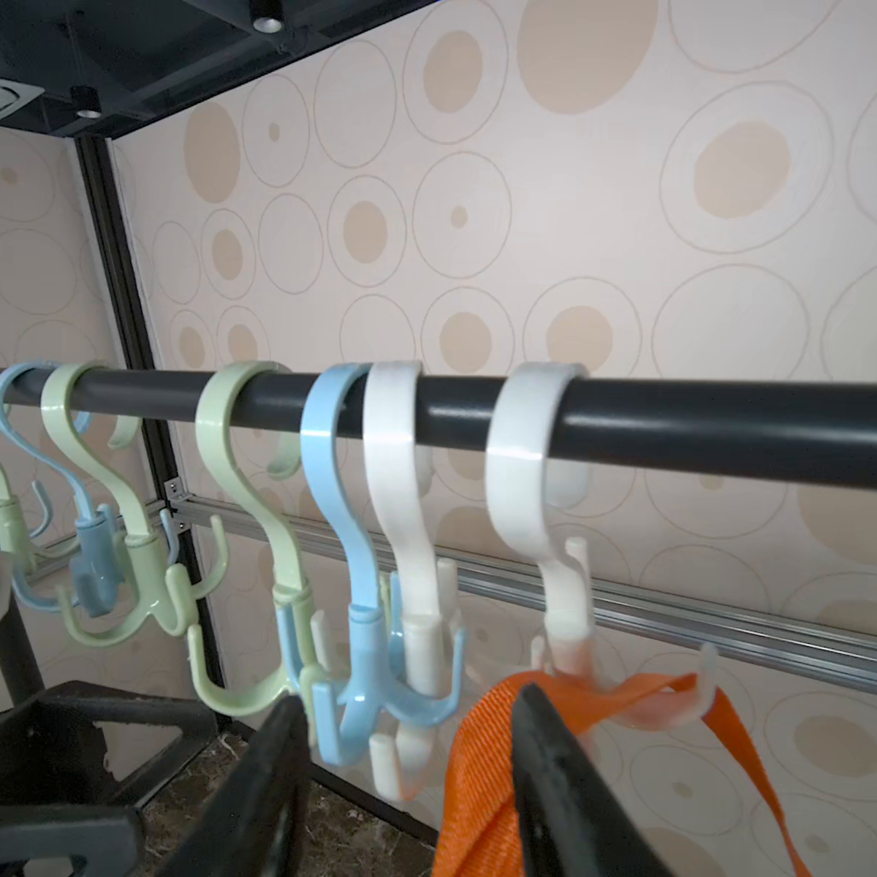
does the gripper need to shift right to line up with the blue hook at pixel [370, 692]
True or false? false
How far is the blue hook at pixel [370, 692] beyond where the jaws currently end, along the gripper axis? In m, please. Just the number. 0.044
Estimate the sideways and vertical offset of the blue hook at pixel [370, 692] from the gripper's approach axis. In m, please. left by 0.014, then down by 0.052
